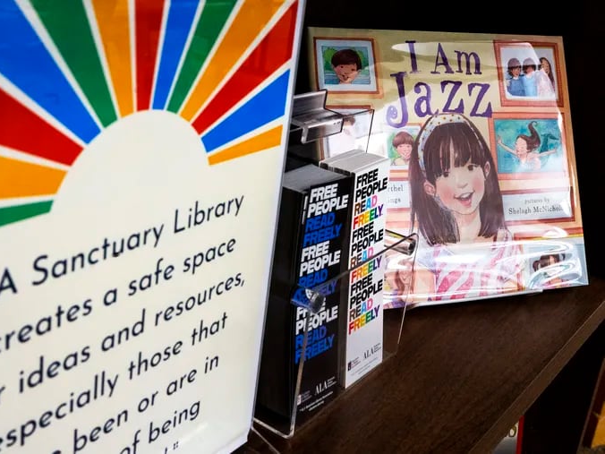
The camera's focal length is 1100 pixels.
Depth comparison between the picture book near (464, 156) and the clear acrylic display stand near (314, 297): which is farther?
The picture book

